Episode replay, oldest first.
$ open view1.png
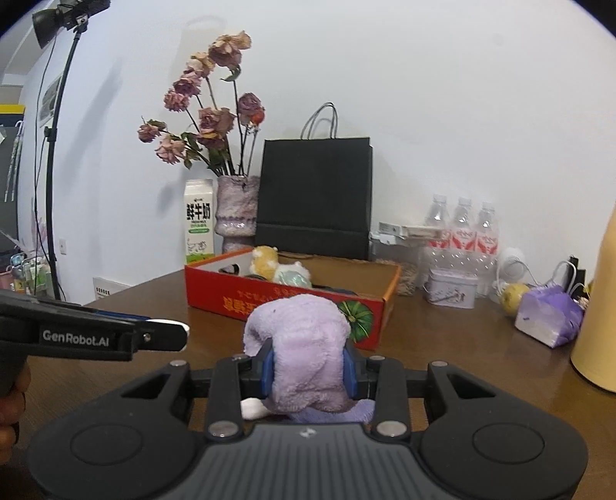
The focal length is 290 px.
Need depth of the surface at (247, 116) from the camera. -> That's 51.9 centimeters.
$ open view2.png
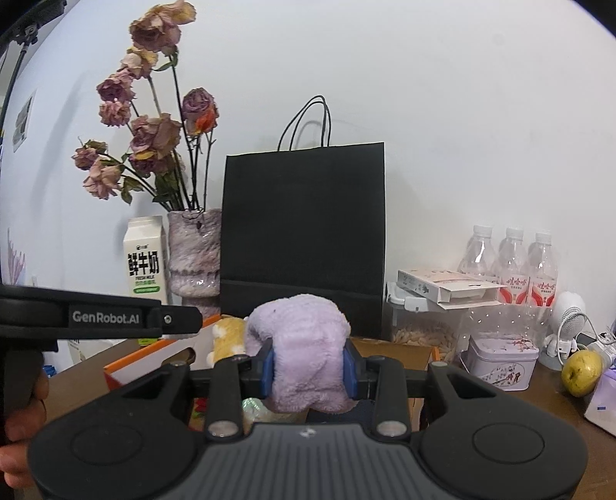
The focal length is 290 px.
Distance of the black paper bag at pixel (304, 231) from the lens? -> Depth: 38.5 centimeters.
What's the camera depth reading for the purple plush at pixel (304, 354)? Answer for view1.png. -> Roughly 11.6 centimeters from the viewpoint.
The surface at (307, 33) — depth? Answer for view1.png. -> Depth: 58.4 centimeters.
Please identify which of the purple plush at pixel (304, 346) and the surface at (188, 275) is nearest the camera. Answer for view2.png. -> The purple plush at pixel (304, 346) is closest.
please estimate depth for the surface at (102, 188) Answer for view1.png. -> The depth is 94.2 centimeters.
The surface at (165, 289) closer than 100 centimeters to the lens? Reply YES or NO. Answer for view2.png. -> YES
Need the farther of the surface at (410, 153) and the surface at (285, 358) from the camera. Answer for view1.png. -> The surface at (410, 153) is more distant.
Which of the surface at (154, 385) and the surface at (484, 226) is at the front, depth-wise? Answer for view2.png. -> The surface at (154, 385) is nearer.
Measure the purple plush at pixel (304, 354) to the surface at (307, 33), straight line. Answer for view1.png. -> Close to 85.5 centimeters.
